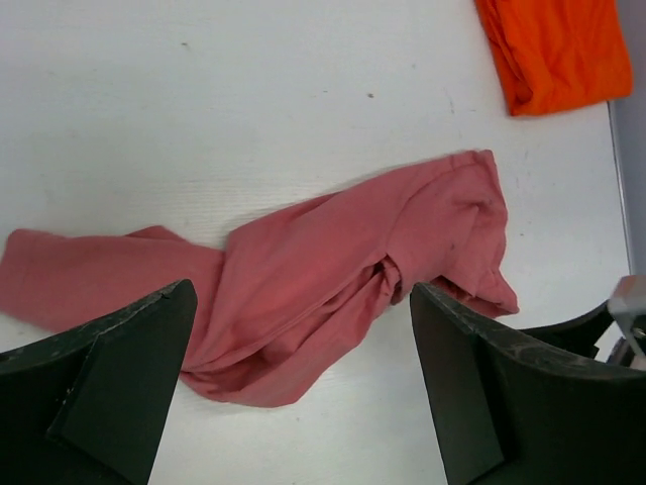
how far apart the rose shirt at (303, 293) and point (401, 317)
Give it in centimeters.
Just about 15.0 cm.
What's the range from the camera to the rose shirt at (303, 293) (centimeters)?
The camera is 36.2 cm from the rose shirt at (303, 293).
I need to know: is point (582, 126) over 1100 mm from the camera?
no
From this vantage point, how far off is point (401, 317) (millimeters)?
About 457 mm.
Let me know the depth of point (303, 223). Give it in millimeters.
It's roughly 390 mm from the lens.
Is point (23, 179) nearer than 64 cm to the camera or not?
yes
